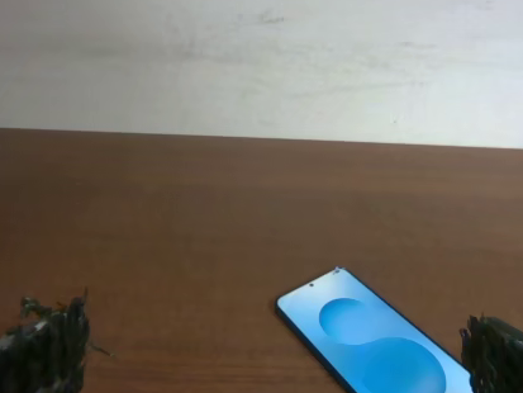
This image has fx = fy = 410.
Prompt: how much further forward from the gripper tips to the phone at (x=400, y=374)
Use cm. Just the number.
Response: 12.0

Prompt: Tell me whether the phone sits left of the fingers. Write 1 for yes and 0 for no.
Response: 0

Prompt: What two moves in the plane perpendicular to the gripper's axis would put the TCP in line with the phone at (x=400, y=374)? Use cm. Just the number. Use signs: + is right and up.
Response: (7.8, -15.9)

